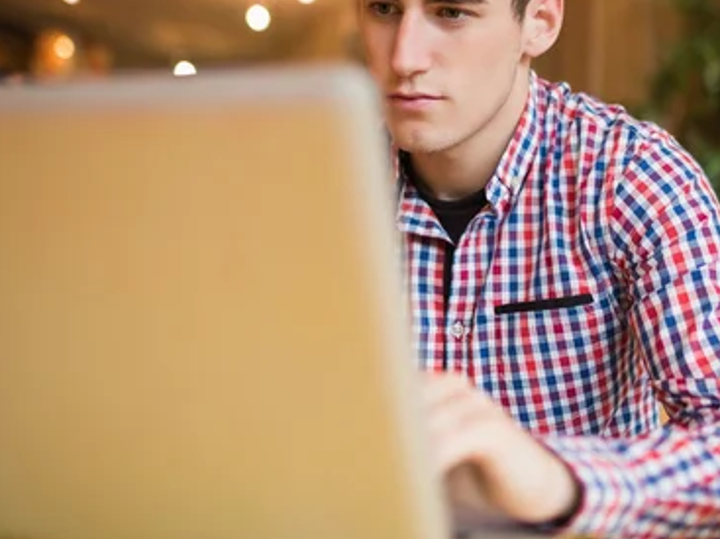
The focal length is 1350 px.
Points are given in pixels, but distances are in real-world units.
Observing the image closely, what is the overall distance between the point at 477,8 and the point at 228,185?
1.04 meters

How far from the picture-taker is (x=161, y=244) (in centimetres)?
70

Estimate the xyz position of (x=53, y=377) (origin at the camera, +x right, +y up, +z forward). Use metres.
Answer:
(-0.17, -0.06, 0.77)

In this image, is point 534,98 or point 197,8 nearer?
point 534,98

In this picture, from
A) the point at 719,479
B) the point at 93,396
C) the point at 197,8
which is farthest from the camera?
the point at 197,8

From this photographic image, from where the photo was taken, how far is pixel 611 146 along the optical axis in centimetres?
159

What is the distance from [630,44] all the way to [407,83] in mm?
3119

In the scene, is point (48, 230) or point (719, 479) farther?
point (719, 479)

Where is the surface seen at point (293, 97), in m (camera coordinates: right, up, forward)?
(-0.03, 0.08, 0.62)

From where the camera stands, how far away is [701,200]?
144 centimetres

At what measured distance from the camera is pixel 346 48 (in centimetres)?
985

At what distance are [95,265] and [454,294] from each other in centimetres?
96

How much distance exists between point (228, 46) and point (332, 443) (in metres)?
11.3

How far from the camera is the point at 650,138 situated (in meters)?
1.56

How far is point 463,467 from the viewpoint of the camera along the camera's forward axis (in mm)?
896

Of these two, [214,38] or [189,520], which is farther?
[214,38]

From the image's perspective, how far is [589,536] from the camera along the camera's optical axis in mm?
939

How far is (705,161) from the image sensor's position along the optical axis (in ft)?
13.3

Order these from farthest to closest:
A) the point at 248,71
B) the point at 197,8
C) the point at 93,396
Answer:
1. the point at 197,8
2. the point at 93,396
3. the point at 248,71

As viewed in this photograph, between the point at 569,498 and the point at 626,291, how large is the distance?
68cm

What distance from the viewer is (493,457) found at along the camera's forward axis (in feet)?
2.81

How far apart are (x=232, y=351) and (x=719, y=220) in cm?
84

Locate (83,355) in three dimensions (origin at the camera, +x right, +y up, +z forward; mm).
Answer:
(-152, -47, 757)
